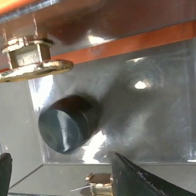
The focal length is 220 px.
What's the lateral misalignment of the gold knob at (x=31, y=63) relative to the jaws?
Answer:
left: 1.3 cm
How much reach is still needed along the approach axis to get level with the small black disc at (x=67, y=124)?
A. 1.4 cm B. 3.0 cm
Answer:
A
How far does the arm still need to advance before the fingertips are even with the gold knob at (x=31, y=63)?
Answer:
0.8 cm
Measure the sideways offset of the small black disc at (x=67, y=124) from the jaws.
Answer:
right: 0.4 cm
